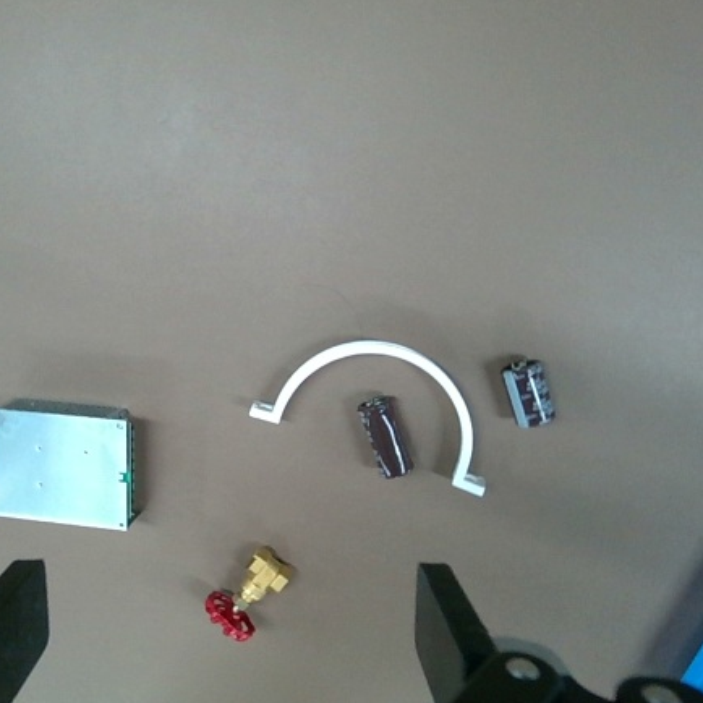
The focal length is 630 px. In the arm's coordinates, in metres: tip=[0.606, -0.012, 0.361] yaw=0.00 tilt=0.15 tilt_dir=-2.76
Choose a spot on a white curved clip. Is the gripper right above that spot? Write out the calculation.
White curved clip: at (263, 410)
Spot straight below the gripper: (319, 371)
Error right in the image ~ -0.045 m
Error up in the image ~ -0.029 m
Image right, in the arm's axes = (cos(yaw), sin(yaw)) = (cos(0.00), sin(0.00)) = (1.000, 0.000)
Image up, in the arm's axes = (-sin(yaw), cos(yaw)) = (0.000, 1.000)
Move = error right * image right + error up * image up = -0.045 * (1.000, 0.000) + (-0.029) * (0.000, 1.000) = (-0.045, -0.029) m
New position = tip + move = (0.606, -0.012) + (-0.045, -0.029) = (0.561, -0.041) m
Distance to move = sqrt((-0.045)**2 + (-0.029)**2) = 0.054 m
Lined up (within 0.02 m)? 0.054 >= 0.02, so no
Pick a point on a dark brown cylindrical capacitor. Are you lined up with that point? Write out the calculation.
Dark brown cylindrical capacitor: at (392, 459)
Spot straight below the gripper: (319, 371)
Error right in the image ~ 0.059 m
Error up in the image ~ -0.067 m
Image right, in the arm's axes = (cos(yaw), sin(yaw)) = (cos(0.00), sin(0.00)) = (1.000, 0.000)
Image up, in the arm's axes = (-sin(yaw), cos(yaw)) = (0.000, 1.000)
Move = error right * image right + error up * image up = 0.059 * (1.000, 0.000) + (-0.067) * (0.000, 1.000) = (0.059, -0.067) m
New position = tip + move = (0.606, -0.012) + (0.059, -0.067) = (0.665, -0.079) m
Distance to move = sqrt(0.059**2 + (-0.067)**2) = 0.089 m
Lined up (within 0.02 m)? 0.089 >= 0.02, so no
